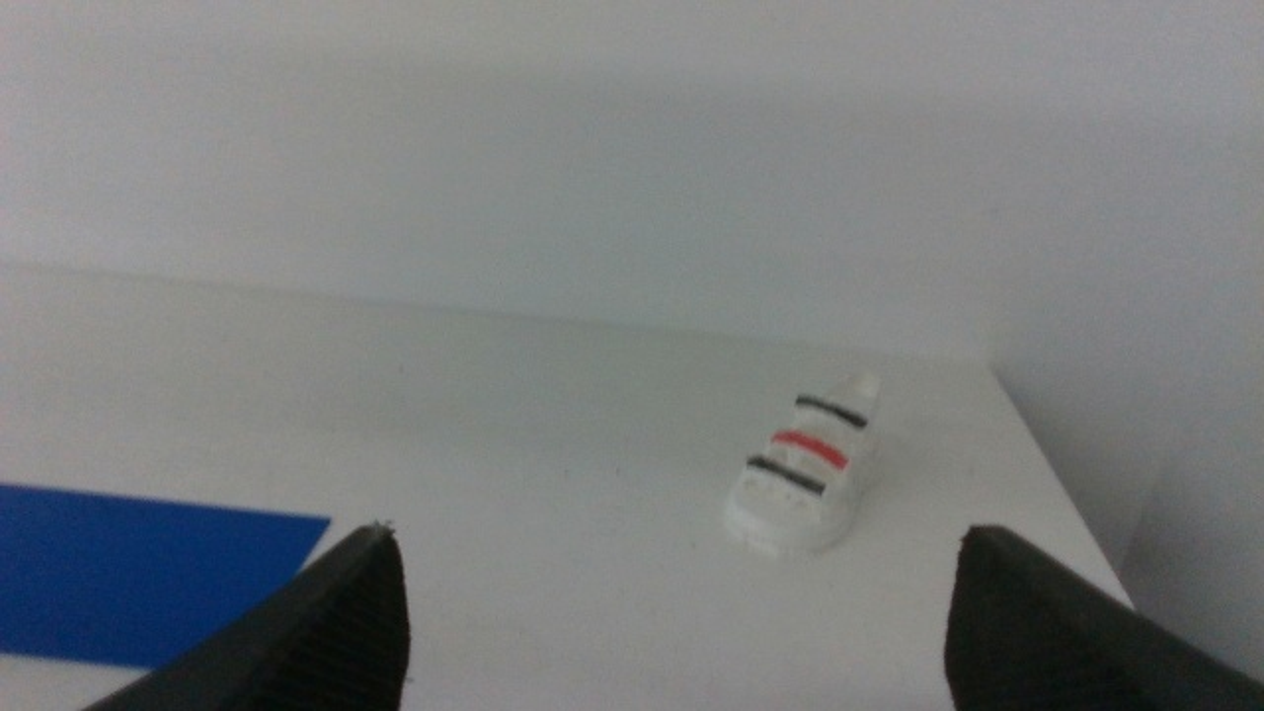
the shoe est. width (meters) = 0.05
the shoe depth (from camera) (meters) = 0.42
